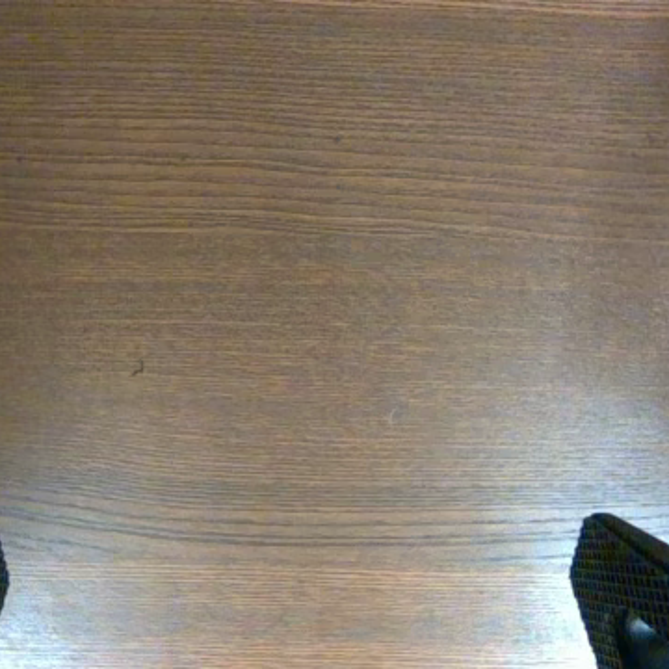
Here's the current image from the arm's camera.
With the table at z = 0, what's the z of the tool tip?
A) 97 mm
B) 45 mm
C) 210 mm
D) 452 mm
C
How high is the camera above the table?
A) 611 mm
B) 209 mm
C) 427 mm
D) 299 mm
D
